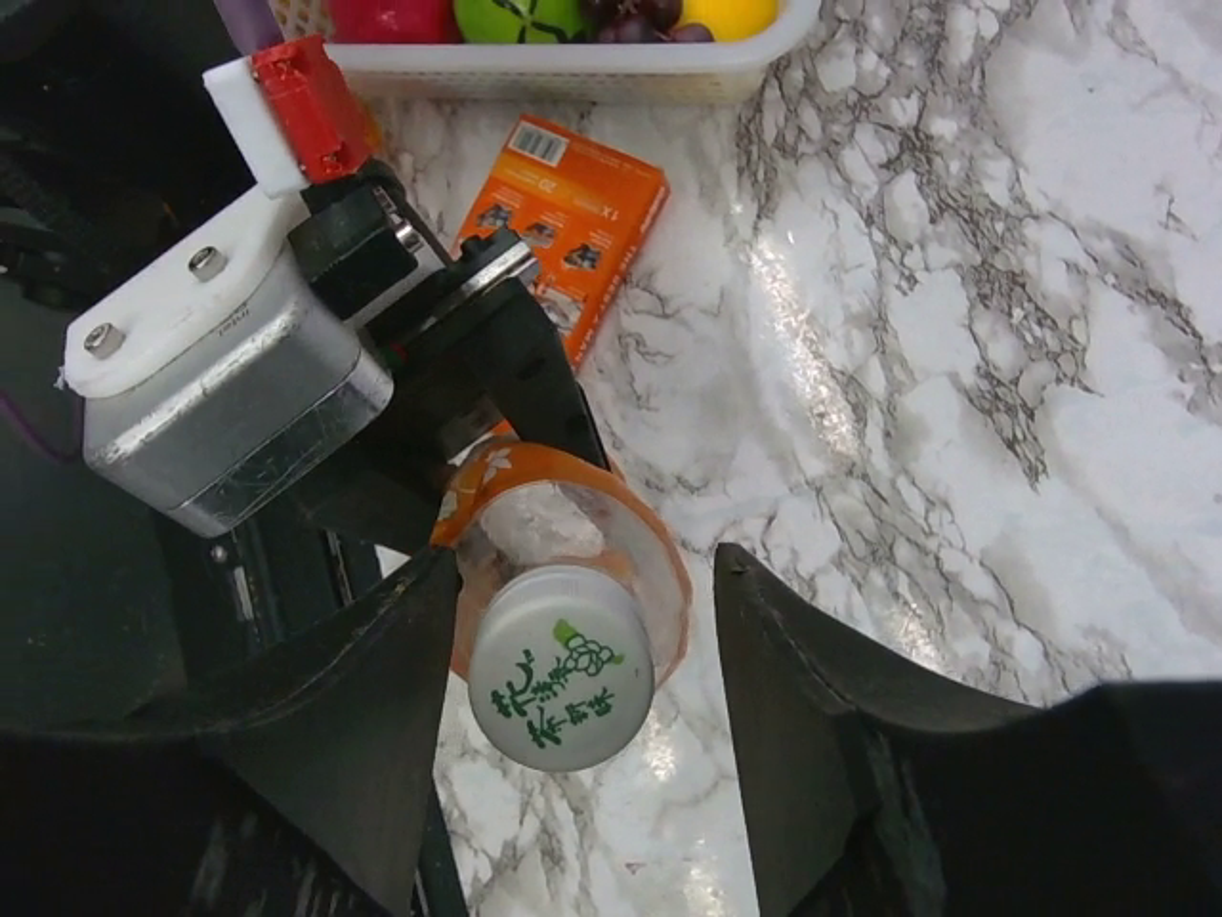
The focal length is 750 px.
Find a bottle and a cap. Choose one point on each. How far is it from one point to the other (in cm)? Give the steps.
Bottle: pixel (575, 602), depth: about 11.7 cm
Cap: pixel (562, 663), depth: about 11.6 cm
Offset in the image plane: about 1.0 cm
Depth offset = 11.7 - 11.6 = 0.1 cm
Straight-line distance = sqrt(offset in the image plane^2 + depth offset^2) = sqrt(1.0^2 + 0.1^2) = 1.0 cm
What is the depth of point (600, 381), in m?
0.451
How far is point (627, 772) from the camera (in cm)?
42.9
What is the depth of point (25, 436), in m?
0.561
